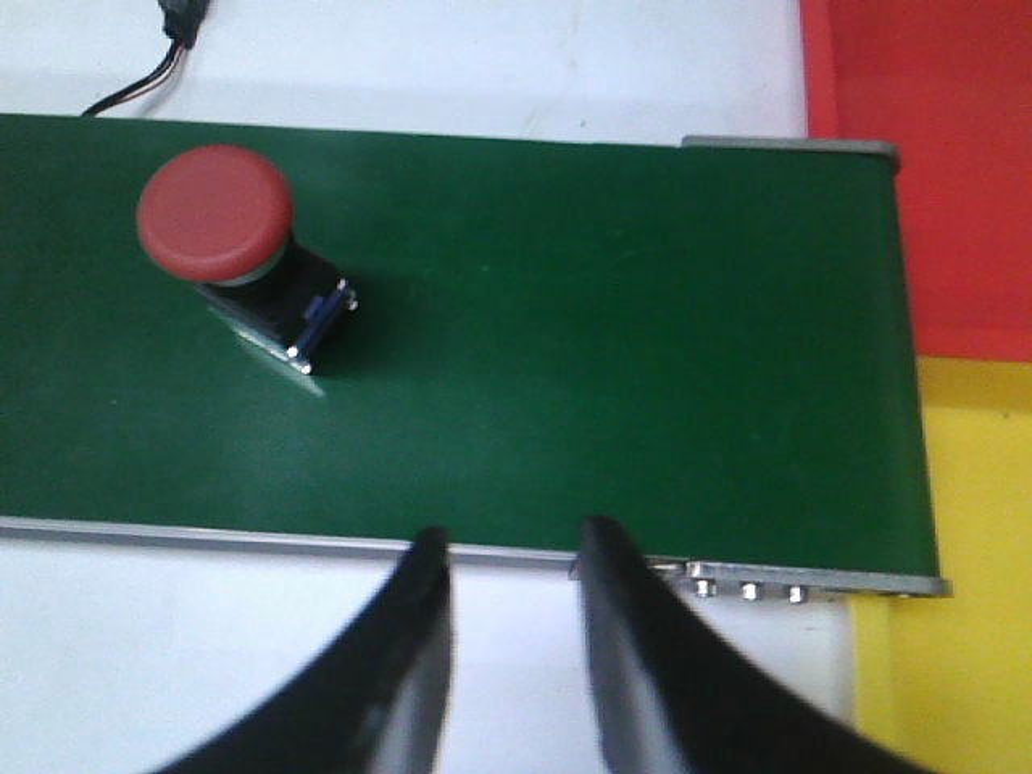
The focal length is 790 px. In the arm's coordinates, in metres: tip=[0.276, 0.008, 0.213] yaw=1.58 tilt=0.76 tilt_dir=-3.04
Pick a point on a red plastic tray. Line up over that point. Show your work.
Red plastic tray: at (929, 76)
Spot straight below the gripper: (569, 656)
Error right in the image ~ 0.179 m
Error up in the image ~ 0.248 m
Image right, in the arm's axes = (cos(yaw), sin(yaw)) = (cos(1.58), sin(1.58)) = (-0.009, 1.000)
Image up, in the arm's axes = (-sin(yaw), cos(yaw)) = (-1.000, -0.009)
Move = error right * image right + error up * image up = 0.179 * (-0.009, 1.000) + 0.248 * (-1.000, -0.009) = (-0.250, 0.177) m
Target = tip + move = (0.276, 0.008) + (-0.250, 0.177) = (0.026, 0.185) m
Distance to move = sqrt((-0.250)**2 + 0.177**2) = 0.306 m
Lined up already (within 0.02 m)? 0.306 >= 0.02, so no
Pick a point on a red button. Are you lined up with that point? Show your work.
Red button: at (216, 208)
Spot straight below the gripper: (569, 656)
Error right in the image ~ -0.075 m
Error up in the image ~ 0.096 m
Image right, in the arm's axes = (cos(yaw), sin(yaw)) = (cos(1.58), sin(1.58)) = (-0.009, 1.000)
Image up, in the arm's axes = (-sin(yaw), cos(yaw)) = (-1.000, -0.009)
Move = error right * image right + error up * image up = -0.075 * (-0.009, 1.000) + 0.096 * (-1.000, -0.009) = (-0.095, -0.076) m
Target = tip + move = (0.276, 0.008) + (-0.095, -0.076) = (0.181, -0.068) m
Distance to move = sqrt((-0.095)**2 + (-0.076)**2) = 0.122 m
Lined up (within 0.02 m)? 0.122 >= 0.02, so no
